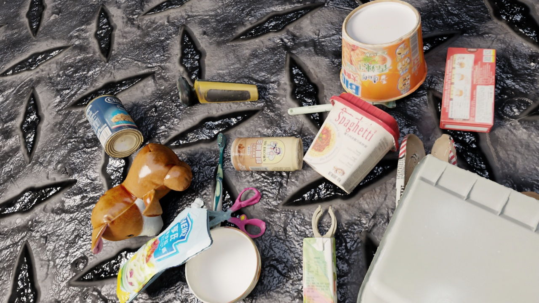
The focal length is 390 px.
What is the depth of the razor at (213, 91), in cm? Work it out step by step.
Opposite edges: (178, 90), (258, 98)
True size across the line of sight ≈ 15.7 cm
Apparent size = √((258 − 178)² + (98 − 90)²) = 80 px
Depth = focal length × true size / apparent size = 390 × 15.7 / 80 = 76.5 cm
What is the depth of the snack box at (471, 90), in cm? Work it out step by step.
Opposite edges: (472, 48), (465, 130)
True size across the line of sight ≈ 13.7 cm
Apparent size = √((472 − 465)² + (130 − 48)²) = 82 px
Depth = focal length × true size / apparent size = 390 × 13.7 / 82 = 65.2 cm
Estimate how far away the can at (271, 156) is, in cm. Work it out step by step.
Opposite edges: (230, 153), (303, 153)
True size across the line of sight ≈ 12.4 cm
Apparent size = 303 − 230 = 73 px
Depth = focal length × true size / apparent size = 390 × 12.4 / 73 = 66.2 cm
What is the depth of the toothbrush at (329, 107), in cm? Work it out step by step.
Opposite edges: (287, 111), (395, 103)
True size across the line of sight ≈ 19.4 cm
Apparent size = √((395 − 287)² + (111 − 103)²) = 108 px
Depth = focal length × true size / apparent size = 390 × 19.4 / 108 = 70.1 cm
